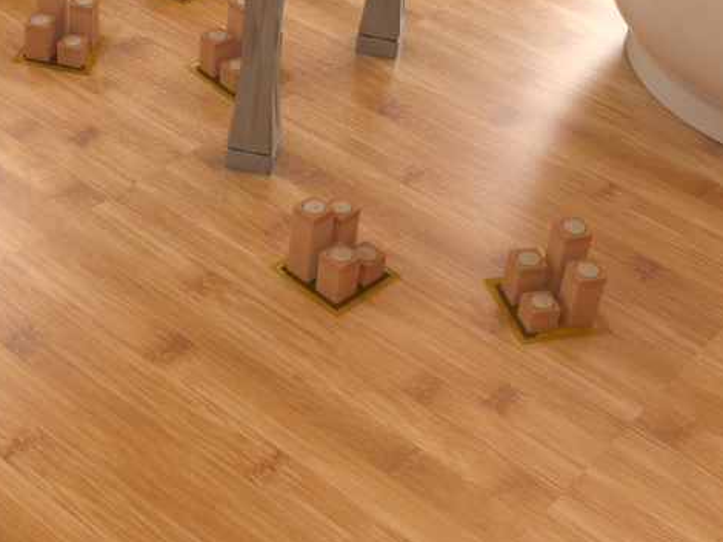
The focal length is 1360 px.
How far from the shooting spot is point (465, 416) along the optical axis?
6.05 ft

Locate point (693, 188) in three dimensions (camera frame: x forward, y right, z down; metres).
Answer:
(2.30, 0.55, -0.14)

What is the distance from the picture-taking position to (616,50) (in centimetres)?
262

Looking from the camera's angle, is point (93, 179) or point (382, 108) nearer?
point (93, 179)

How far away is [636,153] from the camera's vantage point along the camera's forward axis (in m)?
2.36

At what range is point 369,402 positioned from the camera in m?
1.84

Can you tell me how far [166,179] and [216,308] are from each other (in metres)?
0.31

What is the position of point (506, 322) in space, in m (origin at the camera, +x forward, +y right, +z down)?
(2.00, 0.21, 0.07)

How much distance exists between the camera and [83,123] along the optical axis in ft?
7.39

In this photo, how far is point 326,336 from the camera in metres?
1.93

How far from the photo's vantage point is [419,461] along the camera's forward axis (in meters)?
1.77

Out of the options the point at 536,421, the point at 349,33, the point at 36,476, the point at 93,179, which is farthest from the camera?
the point at 349,33

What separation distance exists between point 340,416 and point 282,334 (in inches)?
6.7

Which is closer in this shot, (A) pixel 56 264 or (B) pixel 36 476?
(B) pixel 36 476

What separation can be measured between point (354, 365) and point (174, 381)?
250 mm

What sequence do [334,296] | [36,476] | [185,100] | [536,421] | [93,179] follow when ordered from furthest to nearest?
[185,100] → [93,179] → [334,296] → [536,421] → [36,476]

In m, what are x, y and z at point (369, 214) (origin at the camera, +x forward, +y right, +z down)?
(2.15, 0.01, -0.09)

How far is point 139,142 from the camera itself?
2.23m

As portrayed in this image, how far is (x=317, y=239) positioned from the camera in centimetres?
196

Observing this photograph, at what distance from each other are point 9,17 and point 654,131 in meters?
1.18

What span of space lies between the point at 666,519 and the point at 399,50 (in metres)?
1.10

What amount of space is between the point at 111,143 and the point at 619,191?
2.75ft

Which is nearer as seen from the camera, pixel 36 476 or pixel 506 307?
pixel 36 476
